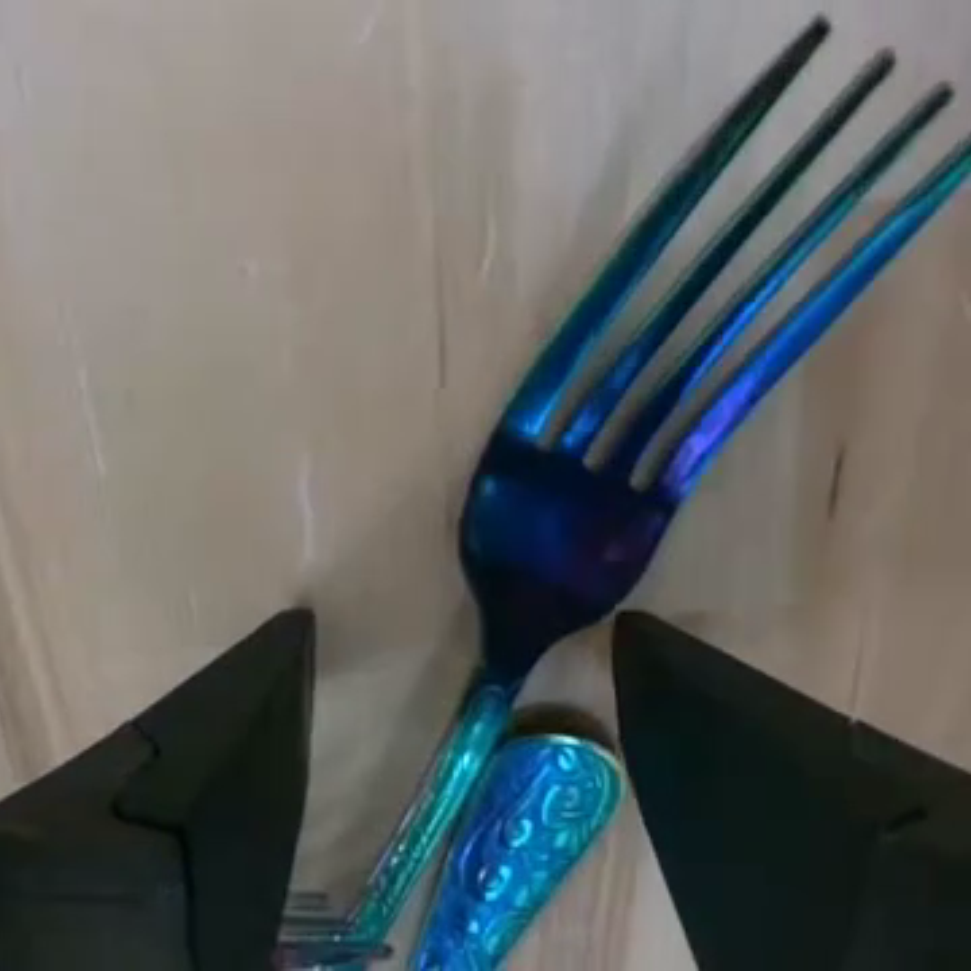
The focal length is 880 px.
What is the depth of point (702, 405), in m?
0.097
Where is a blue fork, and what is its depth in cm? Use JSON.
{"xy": [573, 503], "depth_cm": 9.9}
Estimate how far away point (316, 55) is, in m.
0.084
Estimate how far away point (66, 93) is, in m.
0.084
